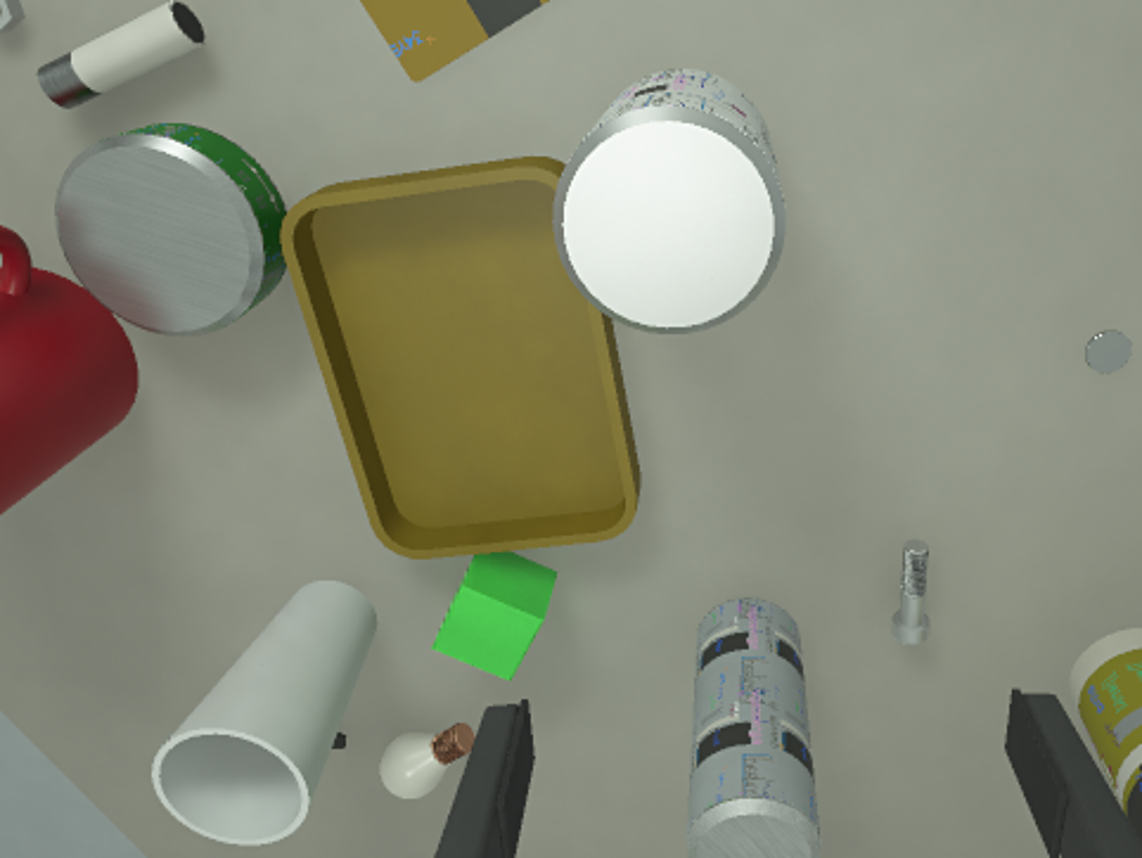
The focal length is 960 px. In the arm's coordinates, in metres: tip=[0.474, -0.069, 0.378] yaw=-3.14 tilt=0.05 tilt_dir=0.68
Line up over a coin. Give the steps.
Coin: at (1107, 351)
Going straight down, the gripper lands at: (745, 242)
Offset right in the image ≈ 0.160 m
Offset up in the image ≈ -0.051 m
Image right, in the arm's axes = (cos(yaw), sin(yaw)) = (cos(-3.14), sin(-3.14)) = (-1.000, -0.002)
Image up, in the arm's axes = (-sin(yaw), cos(yaw)) = (0.002, -1.000)
Move = offset right * image right + offset up * image up = 0.160 * (-1.000, -0.002) + (-0.051) * (0.002, -1.000) = (-0.160, 0.051) m
New position = tip + move = (0.474, -0.069) + (-0.160, 0.051) = (0.314, -0.018) m
Length of the move = sqrt((-0.160)^2 + 0.051^2) = 0.168 m
Lined up already (within 0.02 m)? 0.168 >= 0.02, so no
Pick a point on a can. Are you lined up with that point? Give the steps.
Can: at (671, 205)
Going straight down, the gripper lands at: (745, 242)
Offset right in the image ≈ -0.025 m
Offset up in the image ≈ 0.043 m
Image right, in the arm's axes = (cos(yaw), sin(yaw)) = (cos(-3.14), sin(-3.14)) = (-1.000, -0.002)
Image up, in the arm's axes = (-sin(yaw), cos(yaw)) = (0.002, -1.000)
Move = offset right * image right + offset up * image up = -0.025 * (-1.000, -0.002) + 0.043 * (0.002, -1.000) = (0.025, -0.043) m
New position = tip + move = (0.474, -0.069) + (0.025, -0.043) = (0.499, -0.112) m
Length of the move = sqrt(0.025^2 + (-0.043)^2) = 0.050 m
Lined up (within 0.02 m)? 0.050 >= 0.02, so no
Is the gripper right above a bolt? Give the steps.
Bolt: at (913, 596)
Going straight down, the gripper lands at: (745, 242)
Offset right in the image ≈ 0.081 m
Offset up in the image ≈ -0.174 m
Image right, in the arm's axes = (cos(yaw), sin(yaw)) = (cos(-3.14), sin(-3.14)) = (-1.000, -0.002)
Image up, in the arm's axes = (-sin(yaw), cos(yaw)) = (0.002, -1.000)
Move = offset right * image right + offset up * image up = 0.081 * (-1.000, -0.002) + (-0.174) * (0.002, -1.000) = (-0.081, 0.174) m
New position = tip + move = (0.474, -0.069) + (-0.081, 0.174) = (0.393, 0.105) m
Length of the move = sqrt((-0.081)^2 + 0.174^2) = 0.192 m
Lined up (within 0.02 m)? 0.192 >= 0.02, so no
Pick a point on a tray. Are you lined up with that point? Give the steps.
Tray: at (465, 361)
Going straight down, the gripper lands at: (745, 242)
Offset right in the image ≈ -0.128 m
Offset up in the image ≈ -0.054 m
Image right, in the arm's axes = (cos(yaw), sin(yaw)) = (cos(-3.14), sin(-3.14)) = (-1.000, -0.002)
Image up, in the arm's axes = (-sin(yaw), cos(yaw)) = (0.002, -1.000)
Move = offset right * image right + offset up * image up = -0.128 * (-1.000, -0.002) + (-0.054) * (0.002, -1.000) = (0.128, 0.054) m
New position = tip + move = (0.474, -0.069) + (0.128, 0.054) = (0.602, -0.015) m
Length of the move = sqrt(0.128^2 + 0.054^2) = 0.139 m
Lined up (within 0.02 m)? 0.139 >= 0.02, so no
